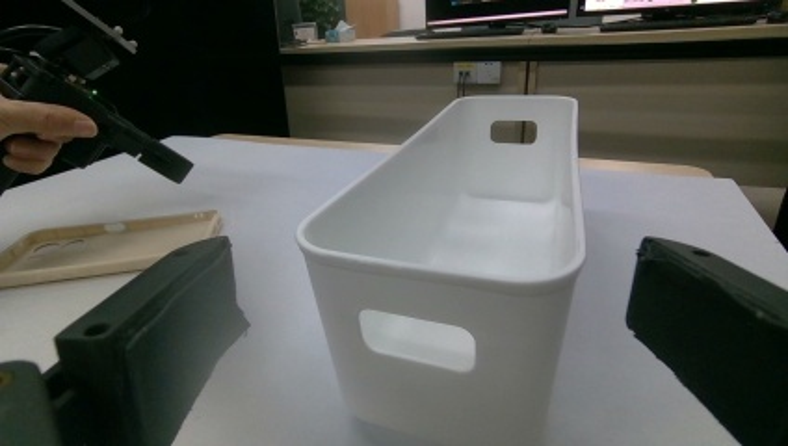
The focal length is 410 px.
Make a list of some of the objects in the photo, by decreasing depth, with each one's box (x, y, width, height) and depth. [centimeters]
1. white power outlet: [453, 61, 25, 23]; 146.3 cm
2. white power outlet: [476, 61, 26, 23]; 145.1 cm
3. beige phone case: [0, 210, 221, 78]; 34.5 cm
4. white plastic bin: [297, 97, 288, 349]; 11.9 cm

